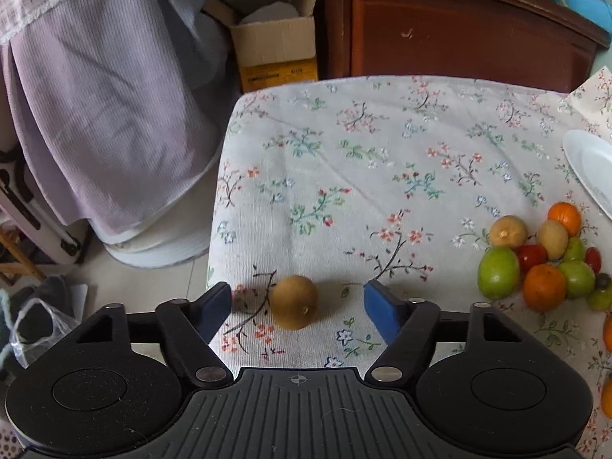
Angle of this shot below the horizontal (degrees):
53
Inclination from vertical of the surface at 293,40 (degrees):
7
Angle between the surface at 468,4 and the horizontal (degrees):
86
